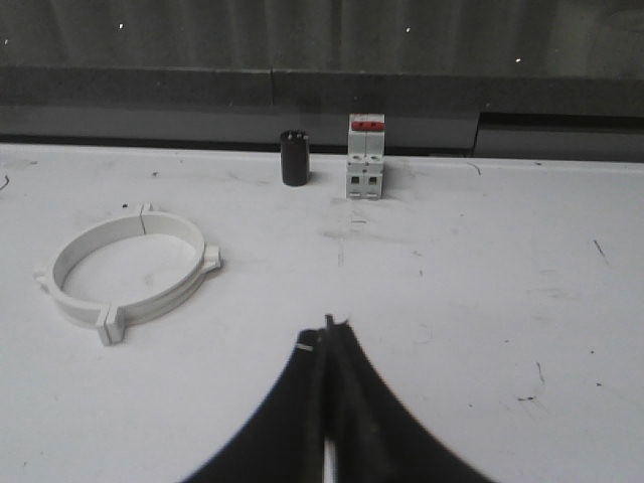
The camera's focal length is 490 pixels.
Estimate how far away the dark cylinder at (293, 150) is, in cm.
50.8
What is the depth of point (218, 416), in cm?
30.7
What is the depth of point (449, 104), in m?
0.537
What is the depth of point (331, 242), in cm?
44.9
